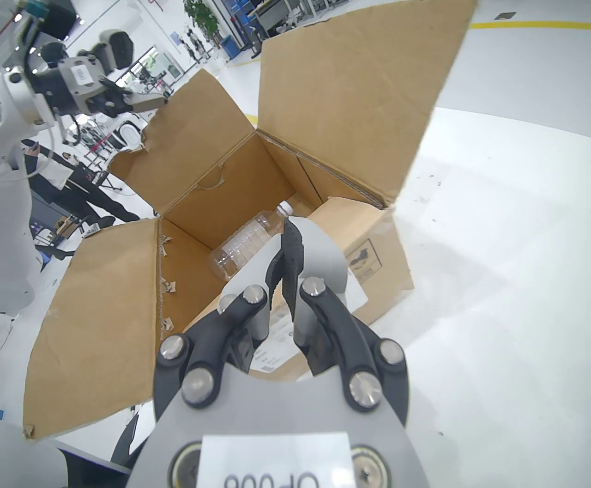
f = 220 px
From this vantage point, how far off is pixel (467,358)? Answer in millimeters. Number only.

203

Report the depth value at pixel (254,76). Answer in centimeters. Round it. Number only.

355

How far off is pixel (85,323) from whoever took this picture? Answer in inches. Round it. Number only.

9

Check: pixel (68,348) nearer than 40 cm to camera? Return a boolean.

True

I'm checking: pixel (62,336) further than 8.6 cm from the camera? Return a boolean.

True

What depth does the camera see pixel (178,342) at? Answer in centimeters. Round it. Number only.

7

